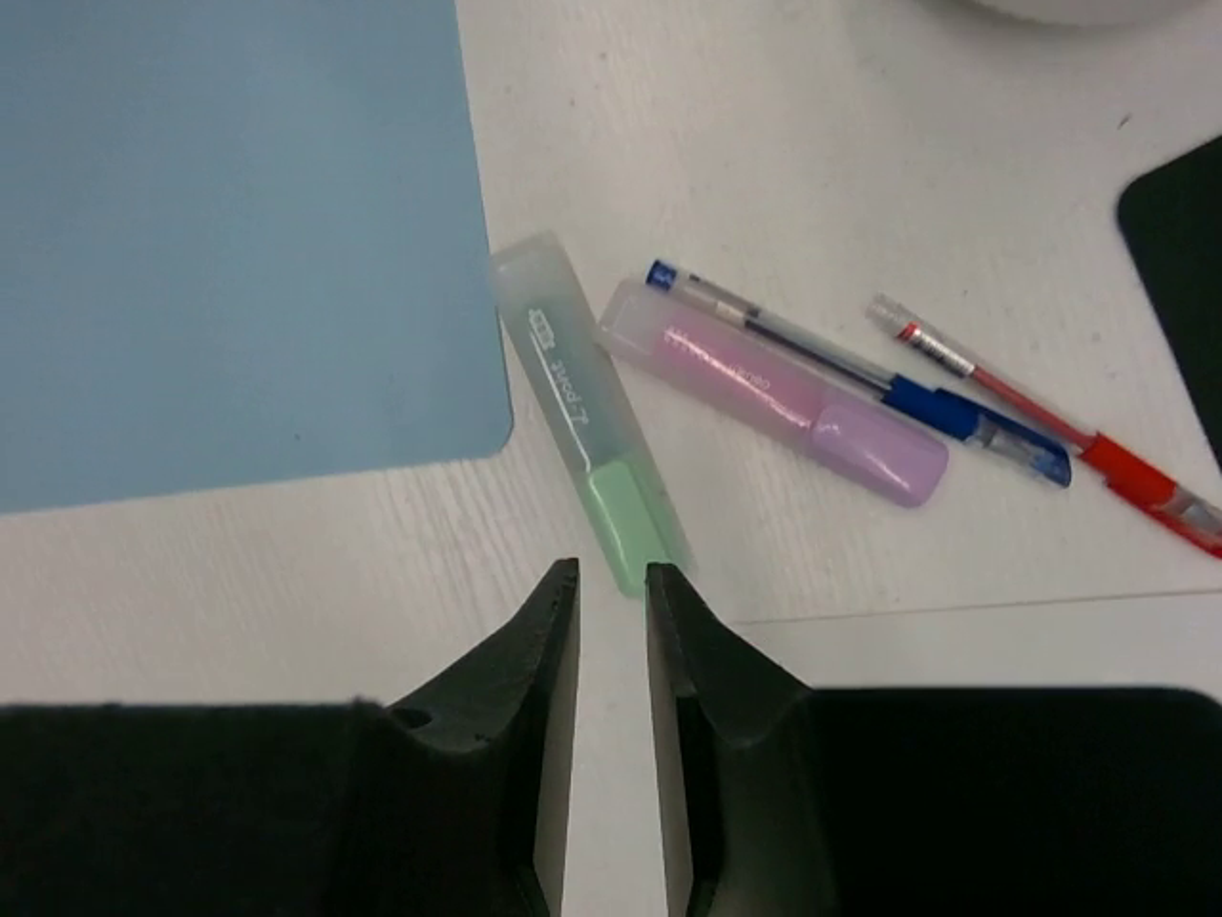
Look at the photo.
Should a gripper that must stay clear of the pink highlighter at 711,362 avoid moving right from the slim blue pen at 948,411, as seen by the camera? -> no
Seen from the camera, does reaching the slim blue pen at 948,411 from its left put the hand between the frosted green highlighter at 545,310 and the slim blue pen at 948,411? -> yes
